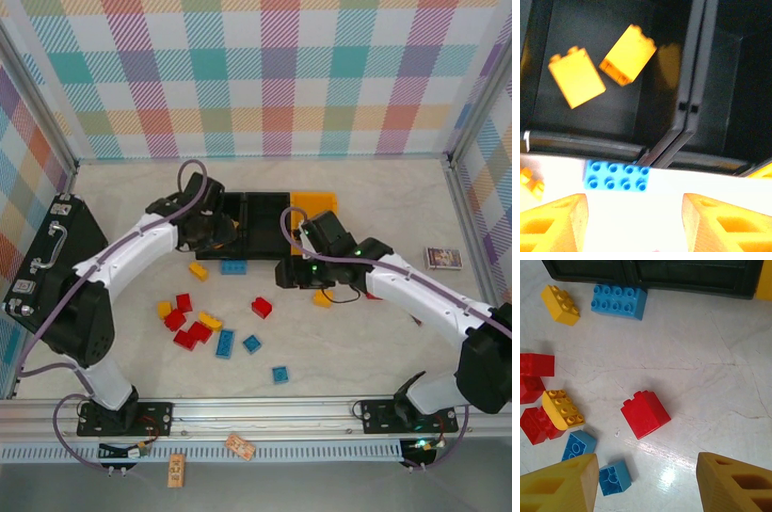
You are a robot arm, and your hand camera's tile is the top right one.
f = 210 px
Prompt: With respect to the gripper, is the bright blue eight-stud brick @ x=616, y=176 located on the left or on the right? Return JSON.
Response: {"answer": "left"}

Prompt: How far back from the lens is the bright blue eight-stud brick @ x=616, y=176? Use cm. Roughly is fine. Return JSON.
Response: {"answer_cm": 20}

